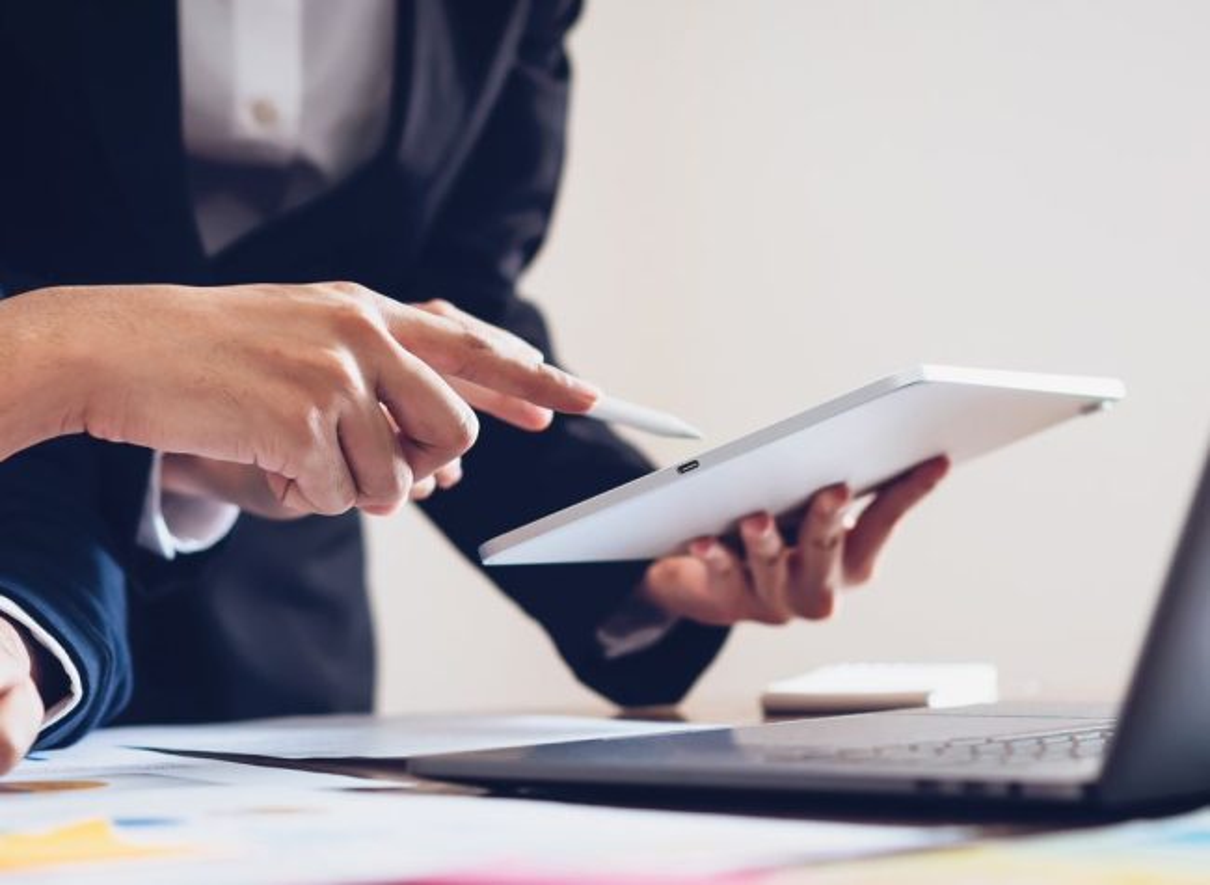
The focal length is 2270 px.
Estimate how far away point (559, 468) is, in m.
1.184
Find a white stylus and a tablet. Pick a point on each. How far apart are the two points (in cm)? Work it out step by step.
White stylus: at (641, 418), depth ≈ 95.4 cm
Tablet: at (808, 461), depth ≈ 93.9 cm
Difference in the image plane ≈ 7.1 cm
Depth difference = 95.4 − 93.9 = 1.5 cm
Distance = √(difference in the image plane² + depth difference²) = √(7.1² + 1.5²) = 7.3 cm
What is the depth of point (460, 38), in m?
1.194
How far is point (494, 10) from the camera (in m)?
1.201
